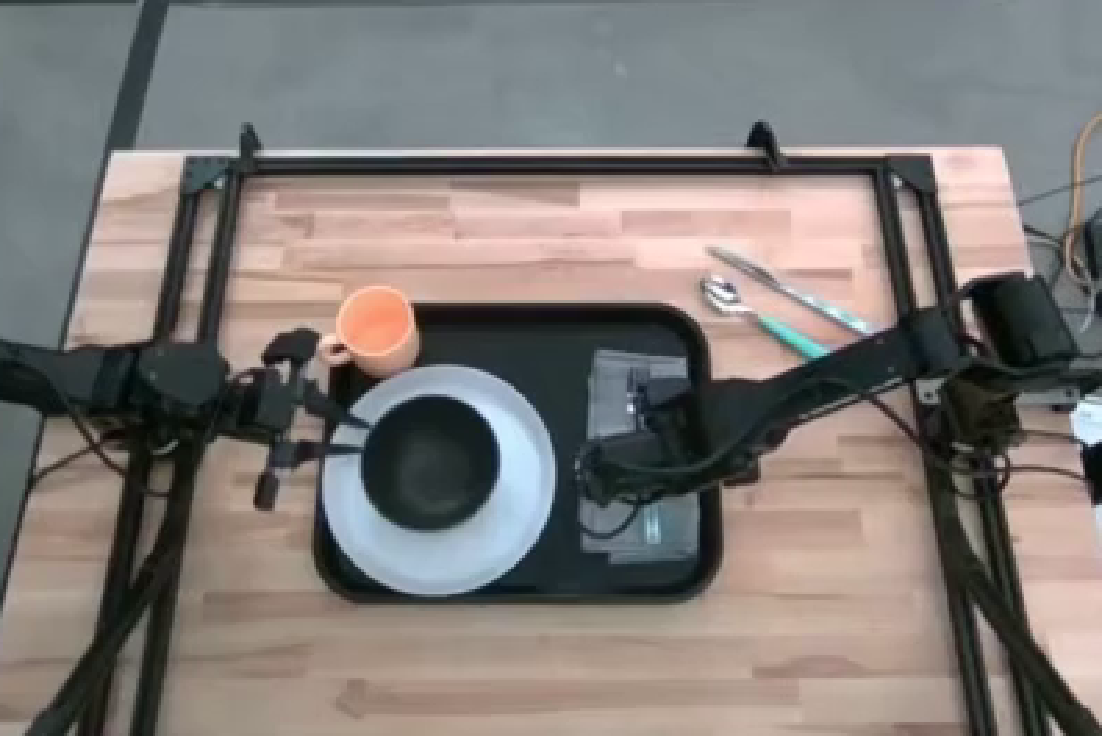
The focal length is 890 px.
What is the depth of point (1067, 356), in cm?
68.1
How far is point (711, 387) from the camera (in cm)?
75.7
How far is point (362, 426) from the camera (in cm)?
93.5
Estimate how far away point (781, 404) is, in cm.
72.5
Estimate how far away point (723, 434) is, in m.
0.740
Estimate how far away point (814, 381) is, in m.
0.712
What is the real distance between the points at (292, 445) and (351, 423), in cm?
6.5
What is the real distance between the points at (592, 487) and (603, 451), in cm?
10.8
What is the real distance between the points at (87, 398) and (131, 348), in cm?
6.2
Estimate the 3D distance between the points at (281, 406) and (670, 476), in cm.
37.1
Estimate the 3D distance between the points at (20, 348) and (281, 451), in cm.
26.4
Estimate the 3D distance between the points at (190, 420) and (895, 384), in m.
0.650
